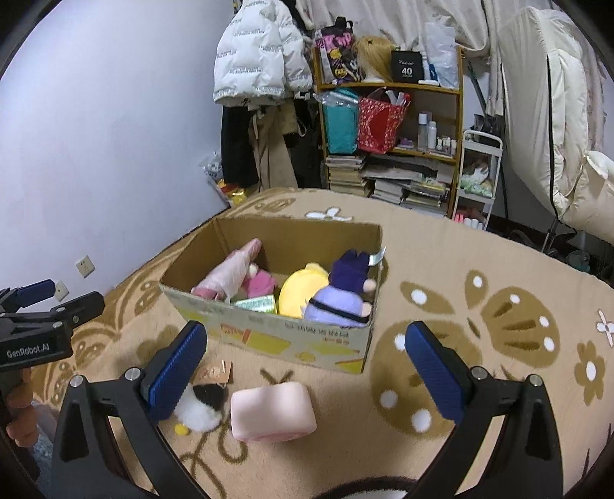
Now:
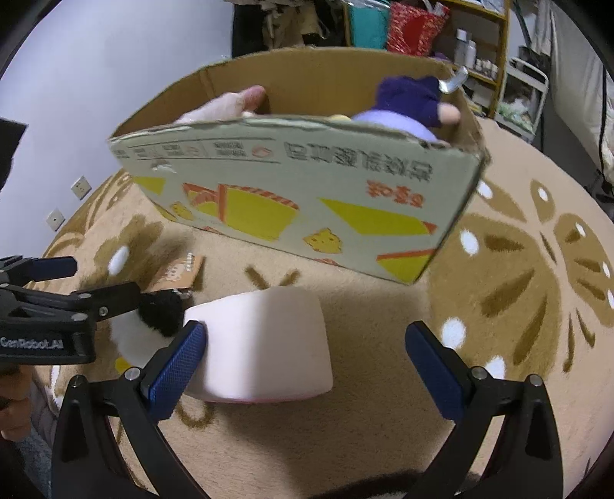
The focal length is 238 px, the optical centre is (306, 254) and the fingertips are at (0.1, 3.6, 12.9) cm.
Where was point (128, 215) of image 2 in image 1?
[161, 323]
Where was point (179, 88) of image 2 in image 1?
[200, 238]
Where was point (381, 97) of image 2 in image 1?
[332, 277]
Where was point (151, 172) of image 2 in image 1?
[198, 312]
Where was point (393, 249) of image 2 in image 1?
[343, 359]
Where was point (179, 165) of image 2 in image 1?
[220, 316]
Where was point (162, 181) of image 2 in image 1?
[206, 318]
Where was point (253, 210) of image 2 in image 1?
[265, 341]
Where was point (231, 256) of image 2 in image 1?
[249, 362]
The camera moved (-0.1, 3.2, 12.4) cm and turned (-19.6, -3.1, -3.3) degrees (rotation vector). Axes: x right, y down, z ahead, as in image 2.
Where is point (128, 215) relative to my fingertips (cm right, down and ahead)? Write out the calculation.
Same point in image 1: (161, 323)
Lens distortion: too large to triangulate
Depth by eye ≈ 23.1 cm
Right of the camera ≈ -22.1 cm
Down from the camera ≈ -4.8 cm
From the fingertips = (right, down, depth) - fingertips = (-22.1, -4.8, 23.1) - (0.1, 3.6, 12.9) = (-22.2, -8.4, 10.2) cm
Would closing now pinch that exact spot? no
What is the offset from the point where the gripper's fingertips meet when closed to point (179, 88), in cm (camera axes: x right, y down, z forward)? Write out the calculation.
Same point in image 1: (200, 238)
Lens distortion: too large to triangulate
Depth by eye ≈ 16.9 cm
Right of the camera ≈ -12.8 cm
Down from the camera ≈ -16.8 cm
From the fingertips = (right, down, depth) - fingertips = (-12.8, -16.8, 16.9) - (0.1, 3.6, 12.9) = (-12.9, -20.4, 4.0) cm
Would closing now pinch that exact spot? no
